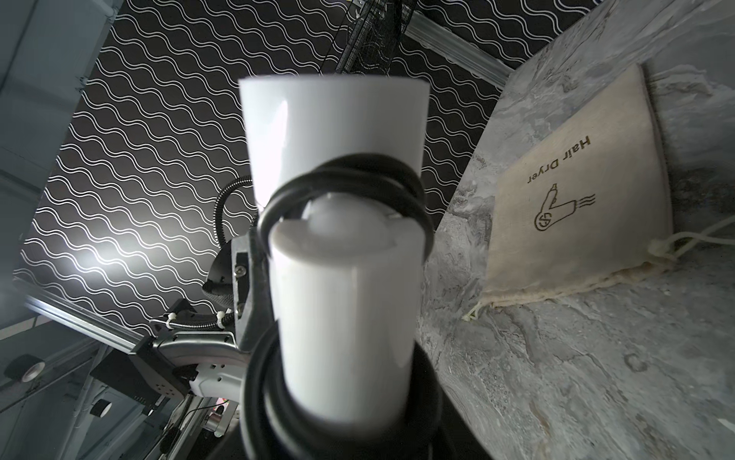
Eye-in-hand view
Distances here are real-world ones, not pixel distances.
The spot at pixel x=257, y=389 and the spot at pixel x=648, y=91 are forty-three centimetres apart.
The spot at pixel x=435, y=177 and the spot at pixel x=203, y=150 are sixty-two centimetres apart.
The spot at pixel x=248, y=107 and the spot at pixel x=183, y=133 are seventy-five centimetres apart.
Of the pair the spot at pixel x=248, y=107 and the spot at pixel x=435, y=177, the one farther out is the spot at pixel x=435, y=177.
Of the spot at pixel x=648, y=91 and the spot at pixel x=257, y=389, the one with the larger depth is the spot at pixel x=648, y=91.
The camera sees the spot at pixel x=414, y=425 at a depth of six centimetres.
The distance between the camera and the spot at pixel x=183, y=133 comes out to sixty-six centimetres.
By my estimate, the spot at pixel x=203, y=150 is sixty-seven centimetres from the camera.
